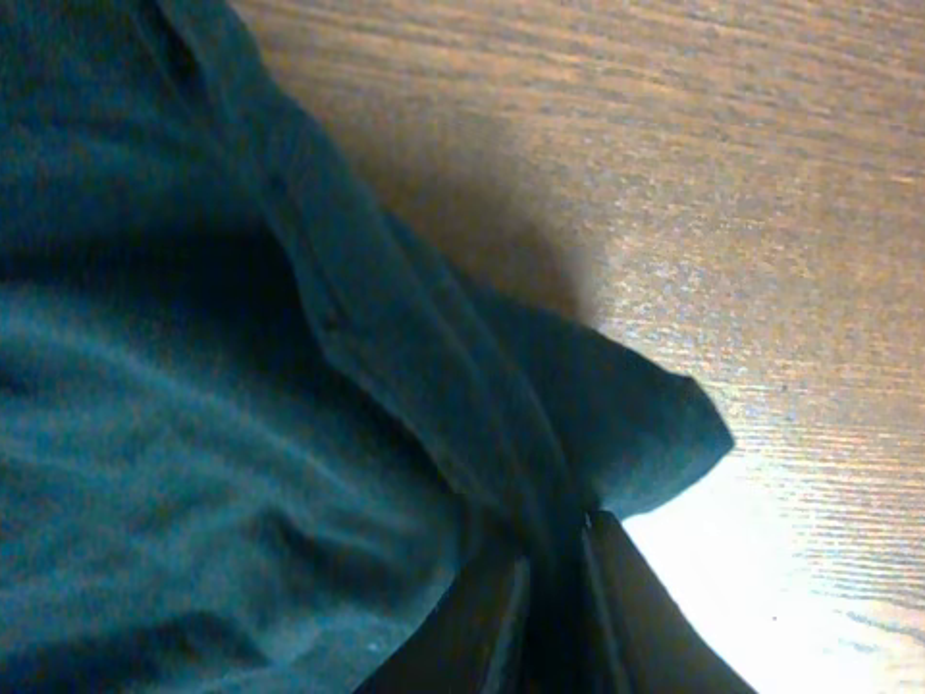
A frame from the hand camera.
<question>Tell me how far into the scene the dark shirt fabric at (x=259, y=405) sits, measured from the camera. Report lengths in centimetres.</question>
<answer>~15.1 cm</answer>
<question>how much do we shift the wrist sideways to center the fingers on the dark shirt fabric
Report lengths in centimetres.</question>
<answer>7.2 cm left</answer>
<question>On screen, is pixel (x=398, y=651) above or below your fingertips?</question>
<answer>below</answer>
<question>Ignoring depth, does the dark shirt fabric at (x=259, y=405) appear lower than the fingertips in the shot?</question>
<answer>no</answer>
